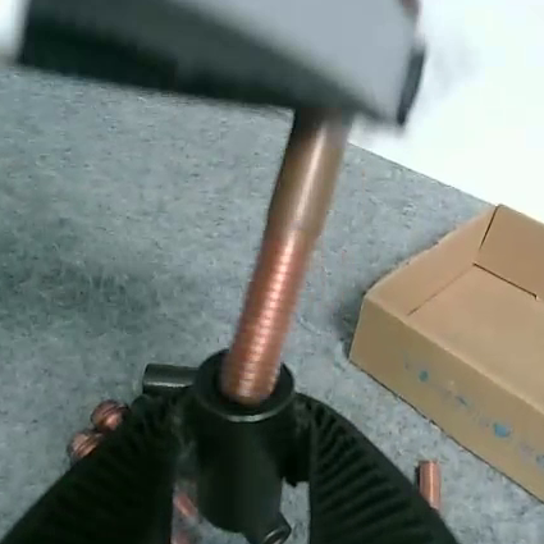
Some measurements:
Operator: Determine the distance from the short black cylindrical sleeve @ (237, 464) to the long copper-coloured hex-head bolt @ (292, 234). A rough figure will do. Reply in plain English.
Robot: Close to 46 millimetres.
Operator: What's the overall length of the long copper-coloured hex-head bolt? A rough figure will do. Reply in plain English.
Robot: I'd guess 54 millimetres.
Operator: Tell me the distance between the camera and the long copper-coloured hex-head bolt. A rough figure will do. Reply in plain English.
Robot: I'd say 100 millimetres.
